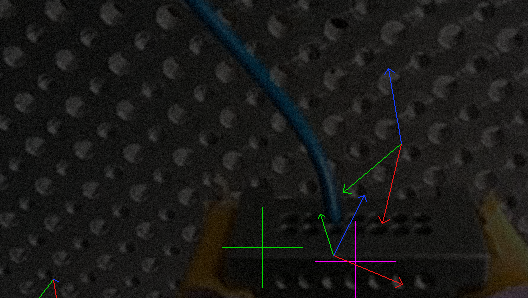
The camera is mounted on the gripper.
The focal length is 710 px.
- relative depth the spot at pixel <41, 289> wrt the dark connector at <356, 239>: 24 cm
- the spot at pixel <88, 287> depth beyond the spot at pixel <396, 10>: 10 cm
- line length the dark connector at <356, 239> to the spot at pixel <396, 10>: 15 cm
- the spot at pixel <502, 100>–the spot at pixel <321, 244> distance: 17 cm
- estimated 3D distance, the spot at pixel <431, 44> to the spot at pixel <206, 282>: 16 cm
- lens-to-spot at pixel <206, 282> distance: 12 cm
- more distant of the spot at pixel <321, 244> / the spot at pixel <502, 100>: the spot at pixel <502, 100>
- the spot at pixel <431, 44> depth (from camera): 25 cm
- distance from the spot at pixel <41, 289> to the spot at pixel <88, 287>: 2 cm
